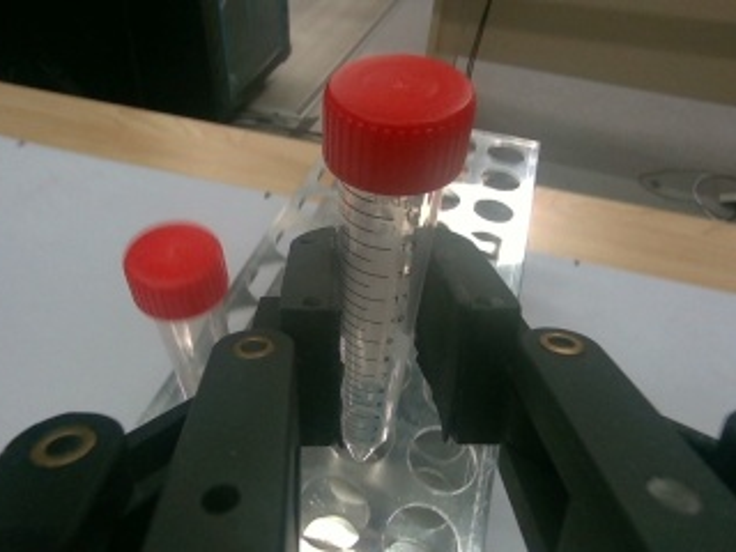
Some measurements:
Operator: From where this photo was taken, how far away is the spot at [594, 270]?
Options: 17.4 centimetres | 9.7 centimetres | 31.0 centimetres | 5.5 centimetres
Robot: 31.0 centimetres
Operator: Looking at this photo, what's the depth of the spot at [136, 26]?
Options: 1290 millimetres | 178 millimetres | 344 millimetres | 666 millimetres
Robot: 1290 millimetres
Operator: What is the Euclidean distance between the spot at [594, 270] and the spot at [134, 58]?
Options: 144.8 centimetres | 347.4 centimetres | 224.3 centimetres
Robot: 144.8 centimetres
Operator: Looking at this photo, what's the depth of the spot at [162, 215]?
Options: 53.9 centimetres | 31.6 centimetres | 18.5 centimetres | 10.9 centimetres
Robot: 31.6 centimetres
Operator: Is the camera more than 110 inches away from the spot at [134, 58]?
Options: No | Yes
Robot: No
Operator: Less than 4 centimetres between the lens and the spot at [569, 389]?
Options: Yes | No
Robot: No
